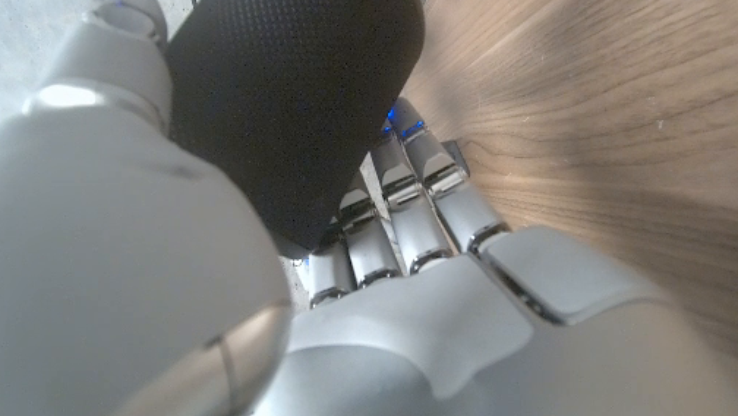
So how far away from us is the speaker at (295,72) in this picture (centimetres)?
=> 9 cm
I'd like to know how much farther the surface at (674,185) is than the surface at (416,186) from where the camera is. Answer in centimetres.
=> 4 cm
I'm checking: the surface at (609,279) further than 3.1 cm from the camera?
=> yes
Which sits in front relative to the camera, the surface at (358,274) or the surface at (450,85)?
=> the surface at (358,274)
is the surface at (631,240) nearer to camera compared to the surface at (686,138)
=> no
